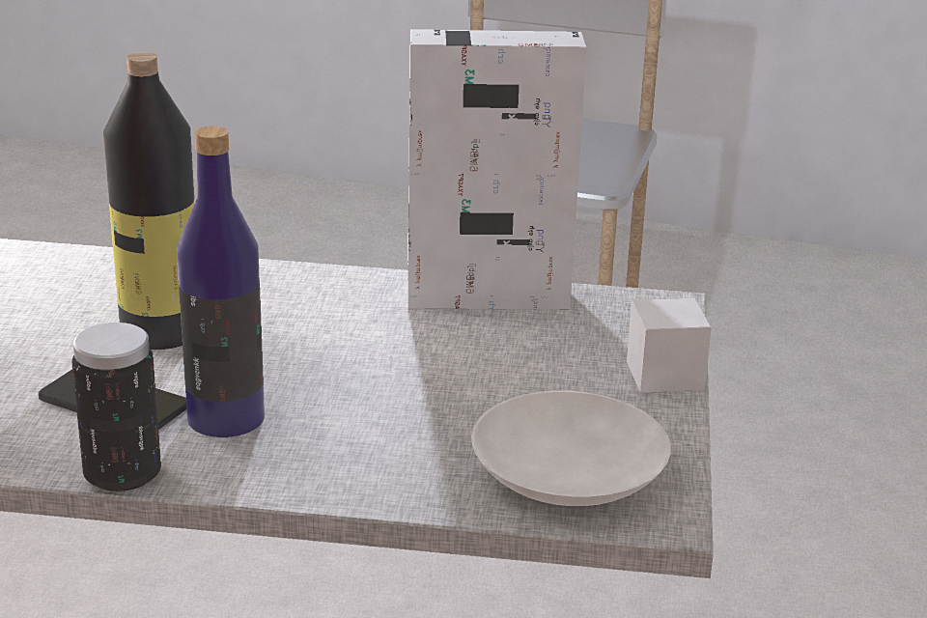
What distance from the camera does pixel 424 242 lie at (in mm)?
1741

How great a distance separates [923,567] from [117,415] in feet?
5.908

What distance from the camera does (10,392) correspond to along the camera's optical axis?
159.1cm

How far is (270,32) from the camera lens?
4.126 m

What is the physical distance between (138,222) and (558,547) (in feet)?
1.828

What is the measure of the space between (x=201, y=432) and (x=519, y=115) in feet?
1.565

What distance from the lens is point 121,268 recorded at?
1.648 metres

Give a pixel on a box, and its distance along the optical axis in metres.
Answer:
[493,168], 1.703 metres

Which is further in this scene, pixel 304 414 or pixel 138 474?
pixel 304 414

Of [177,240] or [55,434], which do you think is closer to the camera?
[55,434]

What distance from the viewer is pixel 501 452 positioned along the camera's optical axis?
4.891ft

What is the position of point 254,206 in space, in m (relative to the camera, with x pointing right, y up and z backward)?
(-0.544, 0.268, -4.090)

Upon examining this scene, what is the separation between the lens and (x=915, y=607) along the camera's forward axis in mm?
2659

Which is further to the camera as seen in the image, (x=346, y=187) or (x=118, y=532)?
(x=346, y=187)

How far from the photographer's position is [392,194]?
4181mm

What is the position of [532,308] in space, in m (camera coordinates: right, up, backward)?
(0.078, 0.001, -1.783)

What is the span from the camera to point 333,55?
4.106 metres

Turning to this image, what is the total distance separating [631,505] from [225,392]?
0.399 metres
